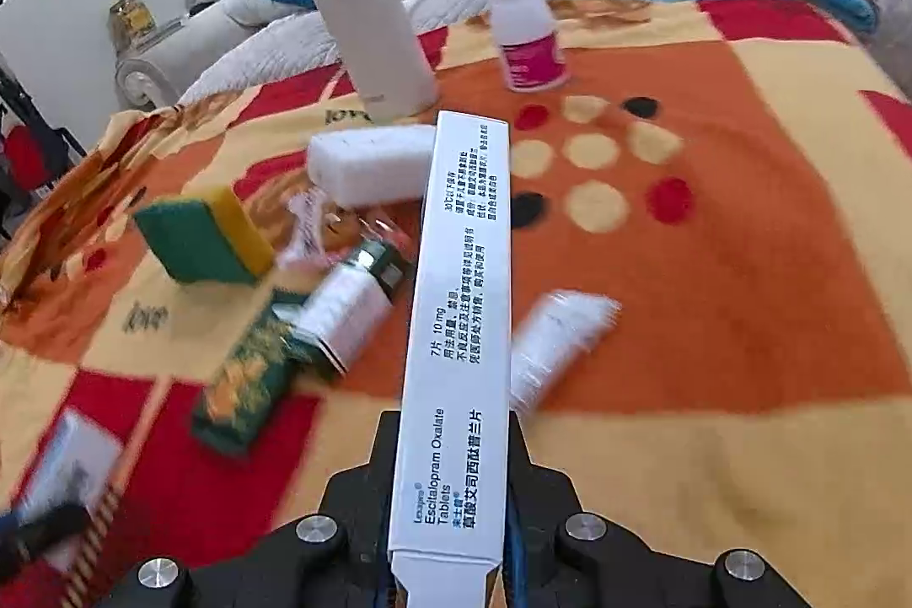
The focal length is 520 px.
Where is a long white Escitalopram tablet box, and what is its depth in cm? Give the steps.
Position in the image: (453, 364)
Opposite edges: (405, 381), (509, 390)
Apparent size = √((509 - 405)² + (390 - 381)²) = 104 px
True size ≈ 2.0 cm
Depth = focal length × true size / apparent size = 520 × 2.0 / 104 = 10.0 cm
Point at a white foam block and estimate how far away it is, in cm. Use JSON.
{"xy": [369, 164], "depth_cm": 26.4}
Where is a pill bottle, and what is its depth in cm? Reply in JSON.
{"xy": [522, 24], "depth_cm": 34.0}
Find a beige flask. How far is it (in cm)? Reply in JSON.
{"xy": [369, 35], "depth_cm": 36.7}
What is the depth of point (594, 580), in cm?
6.8
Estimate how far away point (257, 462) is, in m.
0.221
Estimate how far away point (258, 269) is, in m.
0.315
